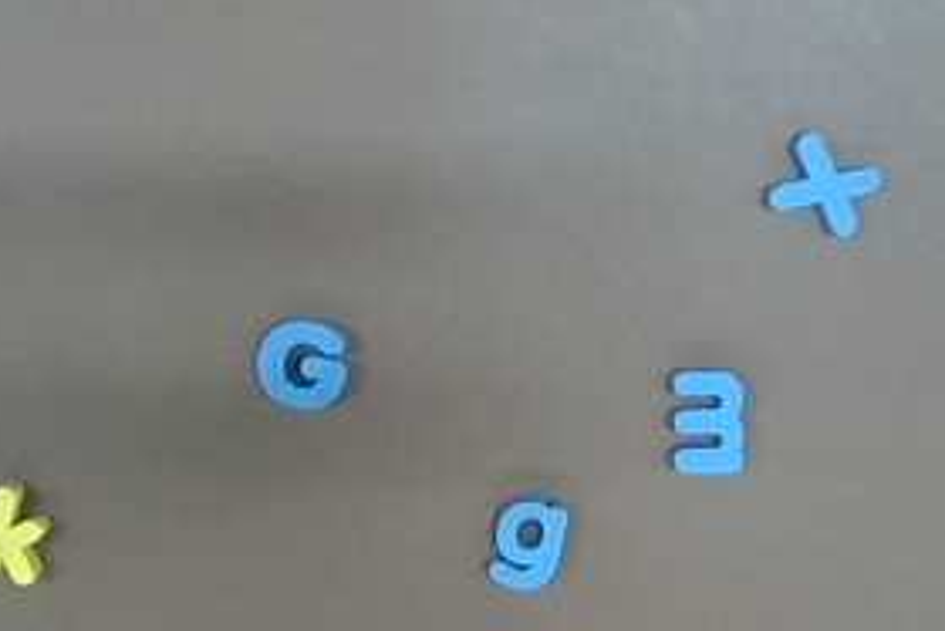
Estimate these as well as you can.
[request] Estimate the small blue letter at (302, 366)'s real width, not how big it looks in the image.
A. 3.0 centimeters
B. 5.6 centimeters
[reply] A
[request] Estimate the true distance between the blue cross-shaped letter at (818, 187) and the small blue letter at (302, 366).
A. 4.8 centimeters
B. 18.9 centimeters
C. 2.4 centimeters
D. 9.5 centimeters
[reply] B
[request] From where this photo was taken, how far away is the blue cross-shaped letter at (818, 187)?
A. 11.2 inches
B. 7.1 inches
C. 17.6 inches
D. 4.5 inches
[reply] C
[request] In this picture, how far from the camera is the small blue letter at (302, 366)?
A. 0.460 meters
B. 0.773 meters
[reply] A
